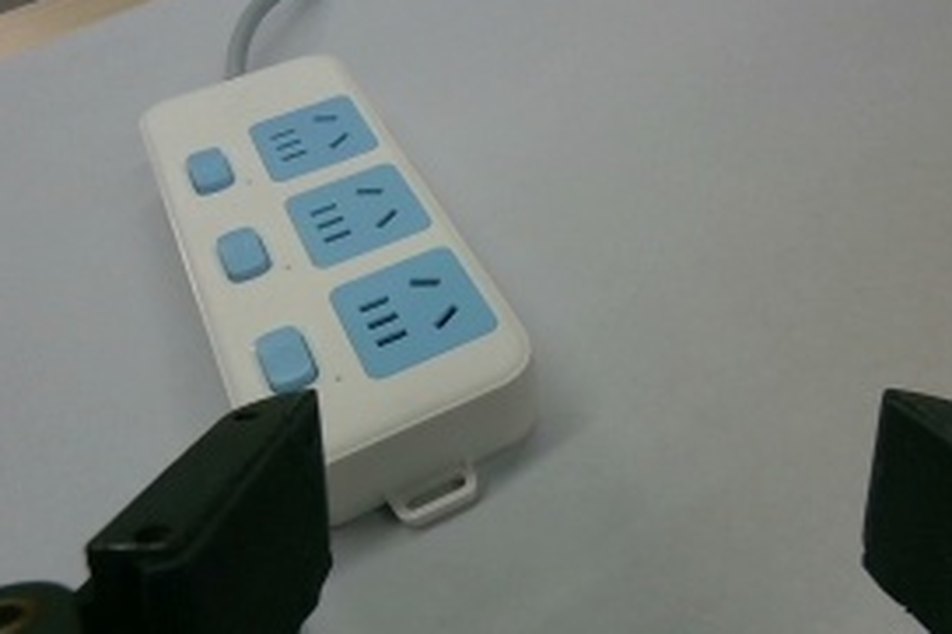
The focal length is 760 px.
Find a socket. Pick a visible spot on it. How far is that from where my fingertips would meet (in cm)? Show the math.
Where the fingertips would meet: pixel (608, 425), depth ≈ 11.2 cm
Socket: pixel (411, 309), depth ≈ 19.2 cm
Ahead = object depth − fingertip depth = 19.2 − 11.2 = 8.0 cm
Right of the fingertips ≈ -4.2 cm
Down from the fingertips ≈ -2.4 cm
Total distance = √(ahead² + right² + down²) = √(8.0² + (-4.2)² + (-2.4)²) = 9.3 cm
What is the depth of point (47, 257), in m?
0.254
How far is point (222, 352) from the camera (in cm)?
18.9
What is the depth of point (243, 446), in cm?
8.3
